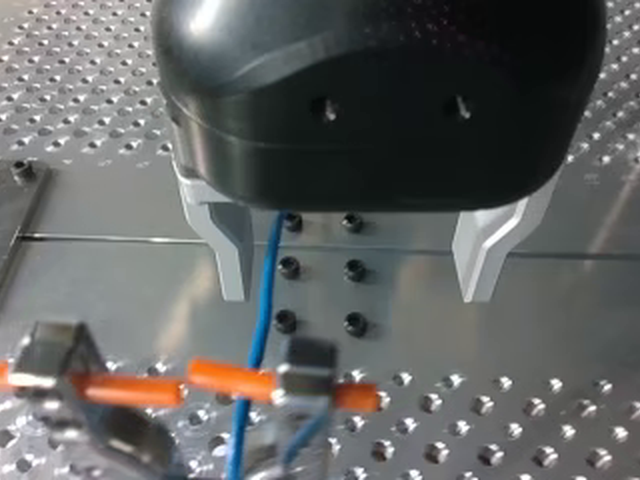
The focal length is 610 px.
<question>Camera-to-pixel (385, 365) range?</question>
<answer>approx. 0.250m</answer>
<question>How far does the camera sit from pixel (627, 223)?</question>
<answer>approx. 0.307m</answer>
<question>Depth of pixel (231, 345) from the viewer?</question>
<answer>approx. 0.254m</answer>
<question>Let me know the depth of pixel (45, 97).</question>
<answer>approx. 0.367m</answer>
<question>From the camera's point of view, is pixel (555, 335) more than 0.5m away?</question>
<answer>no</answer>
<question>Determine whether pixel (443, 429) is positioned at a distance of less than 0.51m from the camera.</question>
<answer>yes</answer>
